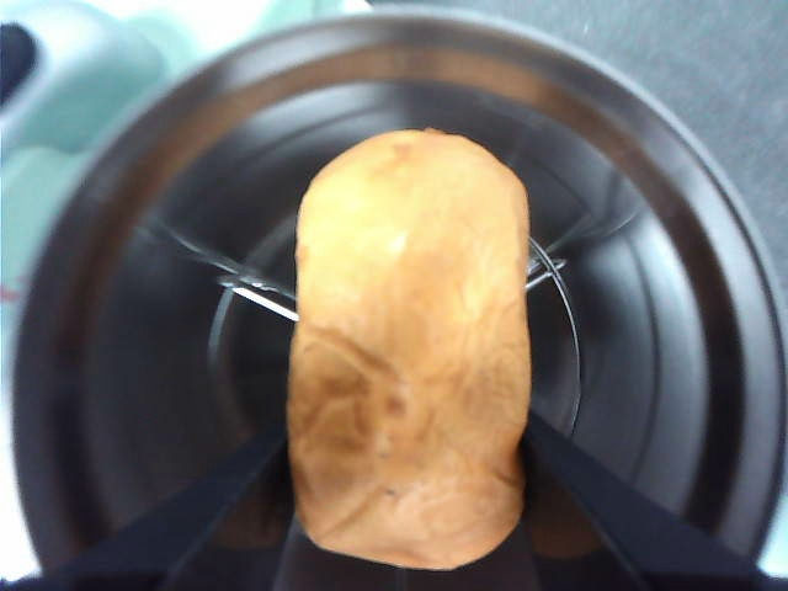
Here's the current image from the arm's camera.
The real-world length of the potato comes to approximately 8 centimetres.
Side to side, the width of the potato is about 4 centimetres.
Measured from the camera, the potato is 9 centimetres away.
